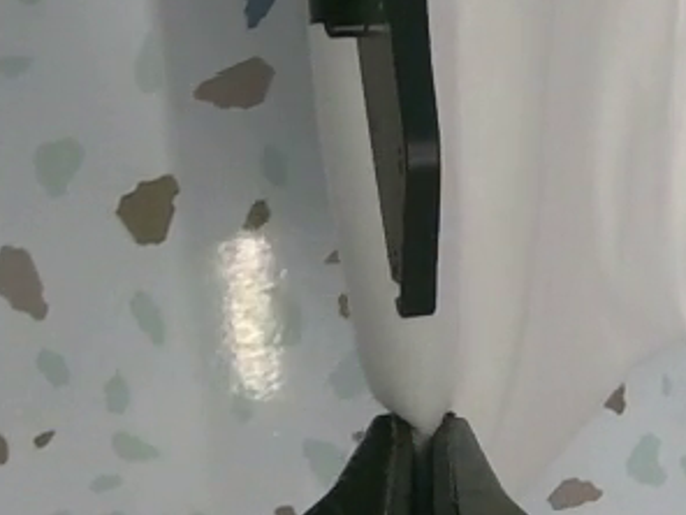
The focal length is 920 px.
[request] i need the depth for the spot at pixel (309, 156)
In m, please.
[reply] 0.257
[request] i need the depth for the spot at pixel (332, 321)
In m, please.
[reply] 0.270
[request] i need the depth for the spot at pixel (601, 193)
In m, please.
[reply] 0.259
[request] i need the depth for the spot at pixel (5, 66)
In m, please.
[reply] 0.234
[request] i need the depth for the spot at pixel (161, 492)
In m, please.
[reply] 0.270
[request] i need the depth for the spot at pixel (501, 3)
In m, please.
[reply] 0.219
